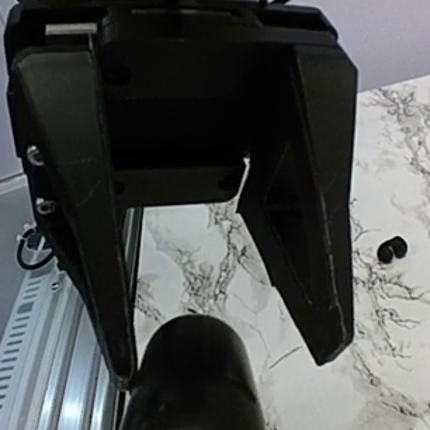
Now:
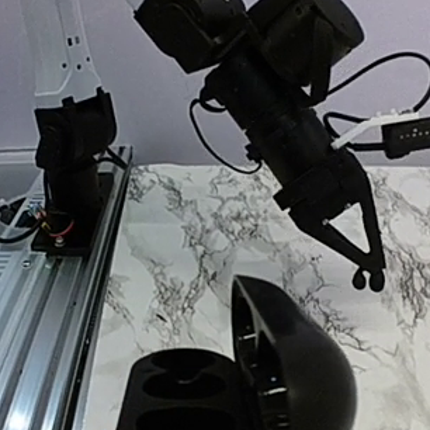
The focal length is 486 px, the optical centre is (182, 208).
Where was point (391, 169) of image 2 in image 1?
[417, 81]
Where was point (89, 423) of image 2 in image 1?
out of view
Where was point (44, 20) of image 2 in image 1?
[0, 41]
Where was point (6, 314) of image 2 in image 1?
[42, 343]
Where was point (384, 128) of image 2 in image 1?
moved
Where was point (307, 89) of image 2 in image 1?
moved
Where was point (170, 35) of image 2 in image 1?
moved
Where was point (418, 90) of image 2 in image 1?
out of view
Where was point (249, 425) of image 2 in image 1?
on the gripper
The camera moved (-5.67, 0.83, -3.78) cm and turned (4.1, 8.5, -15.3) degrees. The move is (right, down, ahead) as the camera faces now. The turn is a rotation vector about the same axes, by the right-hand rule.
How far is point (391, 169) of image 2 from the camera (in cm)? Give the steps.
Match in image 1: (417, 81)
Lens distortion: too large to triangulate
Depth ~ 72.0 cm
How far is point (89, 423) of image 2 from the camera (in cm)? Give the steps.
Match in image 1: out of view, so can't triangulate
Depth ~ 32.4 cm
